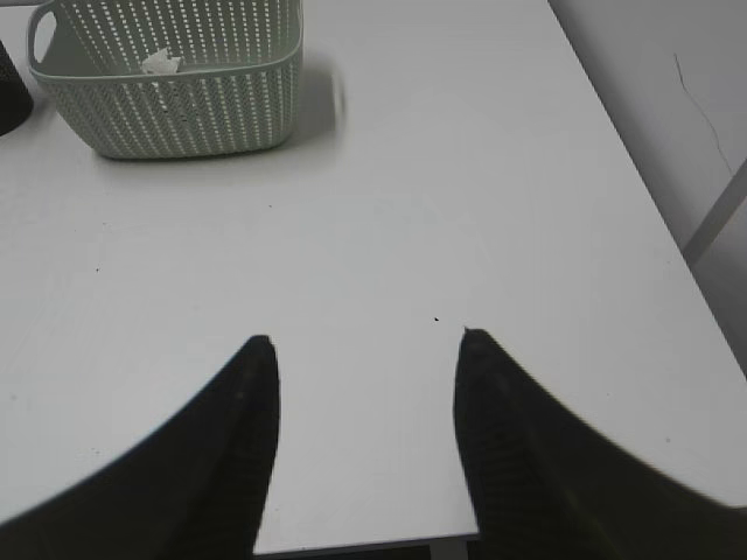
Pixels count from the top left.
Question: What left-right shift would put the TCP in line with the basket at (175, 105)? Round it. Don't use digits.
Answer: left: five inches

